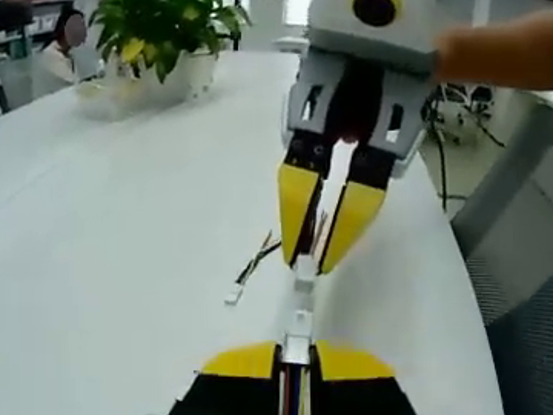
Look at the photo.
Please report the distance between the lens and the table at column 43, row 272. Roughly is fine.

25 cm

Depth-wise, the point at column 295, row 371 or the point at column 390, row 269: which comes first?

The point at column 295, row 371

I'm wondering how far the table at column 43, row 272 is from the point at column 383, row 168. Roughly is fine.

30 cm

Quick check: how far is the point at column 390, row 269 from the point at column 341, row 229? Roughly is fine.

14 cm

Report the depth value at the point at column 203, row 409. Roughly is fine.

7 cm

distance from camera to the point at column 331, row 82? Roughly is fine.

18 cm

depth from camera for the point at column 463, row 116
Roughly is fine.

340 cm

